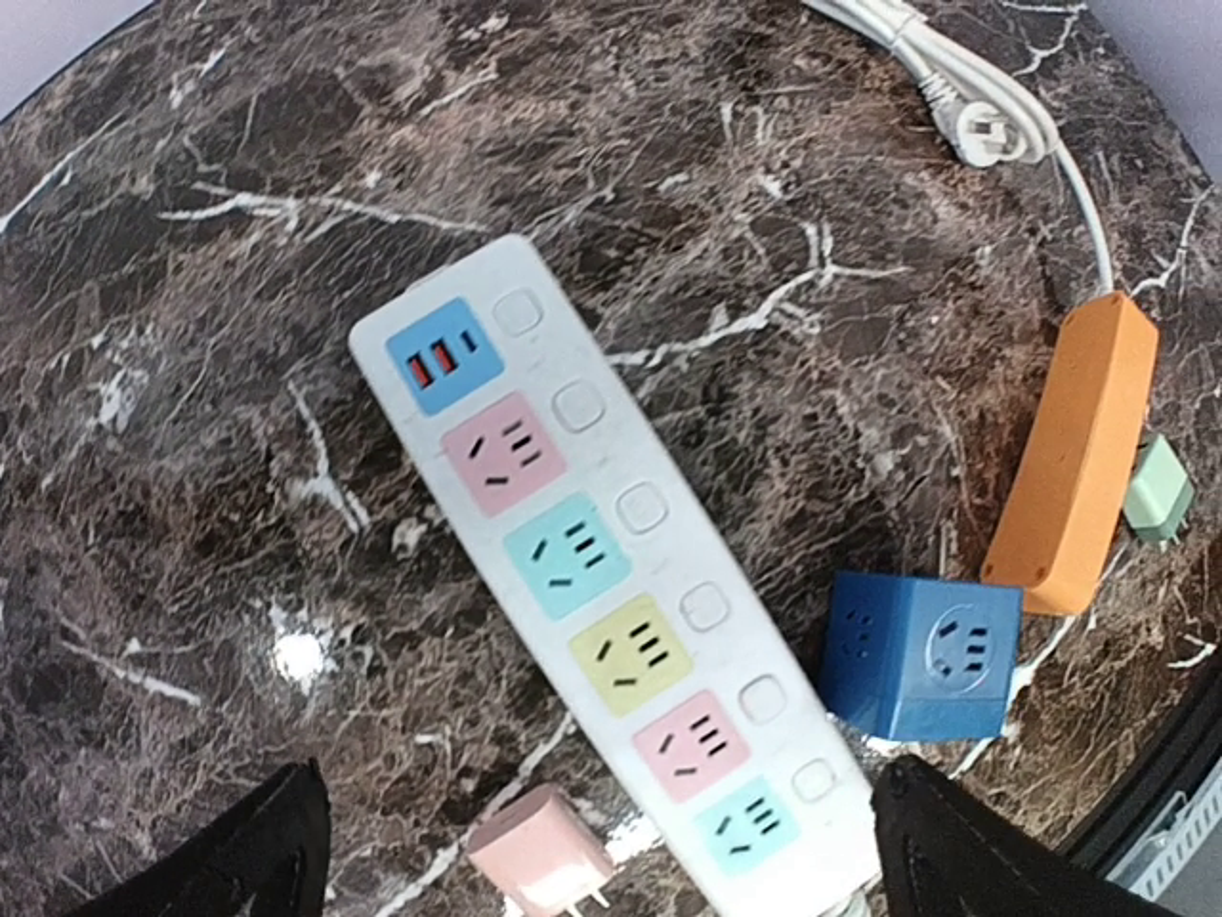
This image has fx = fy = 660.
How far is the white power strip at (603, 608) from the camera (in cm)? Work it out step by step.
Real span ≈ 7.7 cm
Opposite edges: (533, 653), (719, 536)
Apparent span = √((719 − 533)² + (653 − 536)²) = 220 px
Distance from the camera = focal length × real span / apparent span = 660 × 7.7 / 220 = 23.1 cm
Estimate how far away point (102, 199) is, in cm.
25.8
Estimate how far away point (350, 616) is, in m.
0.246
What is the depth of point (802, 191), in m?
0.282
